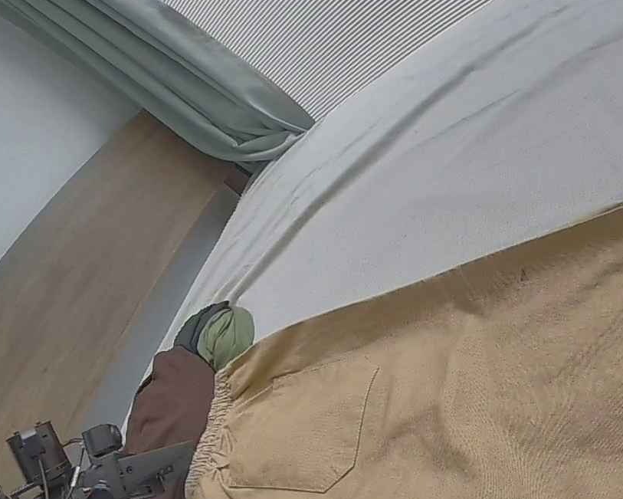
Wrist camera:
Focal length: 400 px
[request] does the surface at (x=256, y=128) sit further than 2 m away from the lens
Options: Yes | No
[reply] No
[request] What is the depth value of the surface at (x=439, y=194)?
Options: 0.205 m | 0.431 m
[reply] 0.431 m
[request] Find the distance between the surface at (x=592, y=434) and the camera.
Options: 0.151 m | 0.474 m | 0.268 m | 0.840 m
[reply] 0.151 m
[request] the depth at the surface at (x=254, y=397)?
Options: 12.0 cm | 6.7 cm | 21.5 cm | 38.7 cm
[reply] 38.7 cm
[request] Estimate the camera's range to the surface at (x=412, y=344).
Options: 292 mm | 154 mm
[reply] 292 mm
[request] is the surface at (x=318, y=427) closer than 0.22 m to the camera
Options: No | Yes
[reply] No
